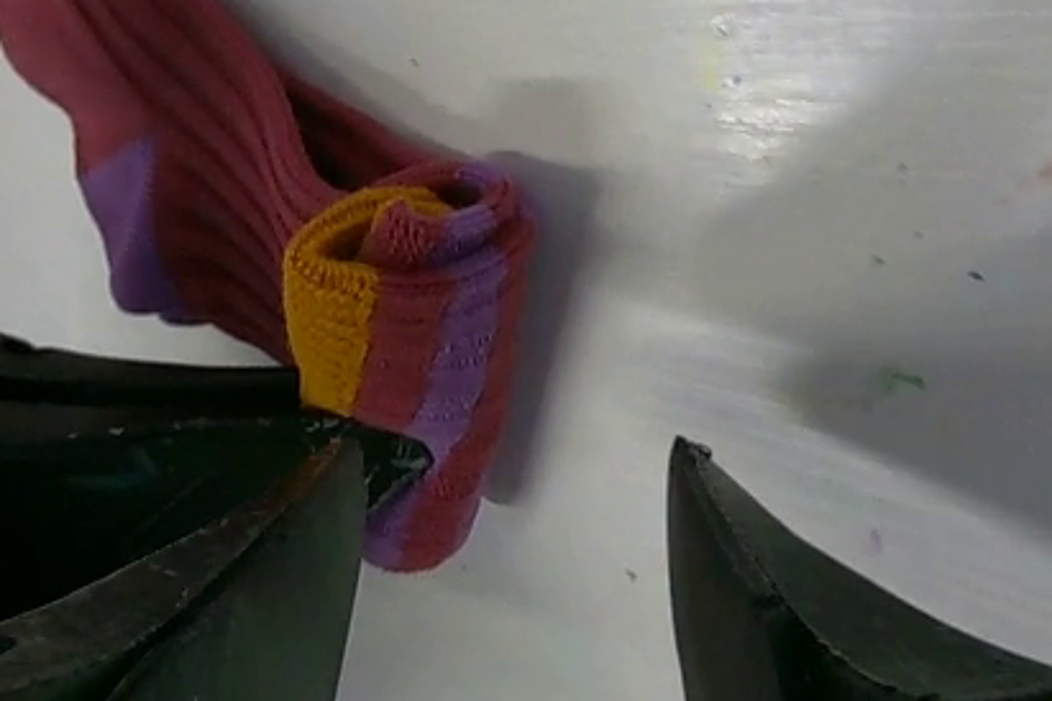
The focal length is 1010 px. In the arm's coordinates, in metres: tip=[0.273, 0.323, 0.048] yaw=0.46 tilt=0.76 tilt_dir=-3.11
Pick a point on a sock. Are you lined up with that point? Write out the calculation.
Sock: at (211, 154)
Where the gripper would land if lowered straight down: (655, 368)
Gap right in the picture: about -0.099 m
Gap up in the picture: about 0.018 m
Picture right, in the arm's axes = (cos(yaw), sin(yaw)) = (cos(0.46), sin(0.46)) = (0.896, 0.444)
Picture up, in the arm's axes = (-sin(yaw), cos(yaw)) = (-0.444, 0.896)
Move = gap right * picture right + gap up * picture up = -0.099 * (0.896, 0.444) + 0.018 * (-0.444, 0.896) = (-0.097, -0.028) m
Target = tip + move = (0.273, 0.323) + (-0.097, -0.028) = (0.176, 0.295) m
Distance to move = sqrt((-0.097)^2 + (-0.028)^2) = 0.101 m
Lined up (within 0.02 m)? 0.101 >= 0.02, so no
